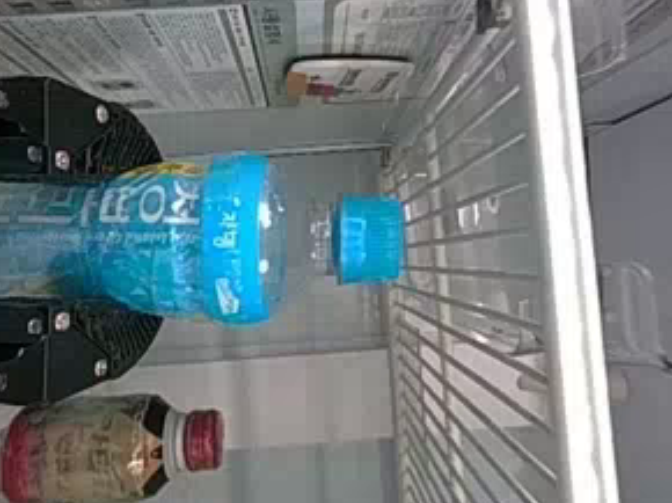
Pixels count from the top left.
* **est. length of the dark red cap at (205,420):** 1.4 inches
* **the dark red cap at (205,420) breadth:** 0.9 inches
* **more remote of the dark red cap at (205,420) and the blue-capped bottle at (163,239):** the dark red cap
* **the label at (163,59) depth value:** 9.8 inches
